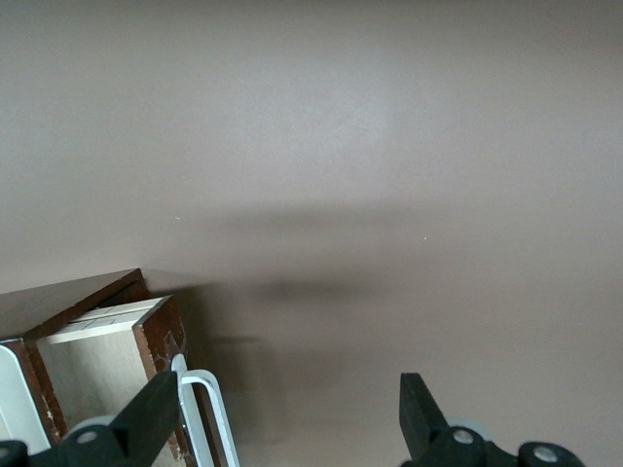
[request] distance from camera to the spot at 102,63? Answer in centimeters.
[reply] 46.0 centimeters
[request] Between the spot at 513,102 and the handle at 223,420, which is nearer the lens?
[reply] the handle at 223,420
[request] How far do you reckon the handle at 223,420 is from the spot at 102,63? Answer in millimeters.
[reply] 443 millimeters
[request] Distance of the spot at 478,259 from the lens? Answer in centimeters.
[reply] 50.6 centimeters
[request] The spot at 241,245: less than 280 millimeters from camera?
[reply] no
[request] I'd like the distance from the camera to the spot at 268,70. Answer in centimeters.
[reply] 45.8 centimeters
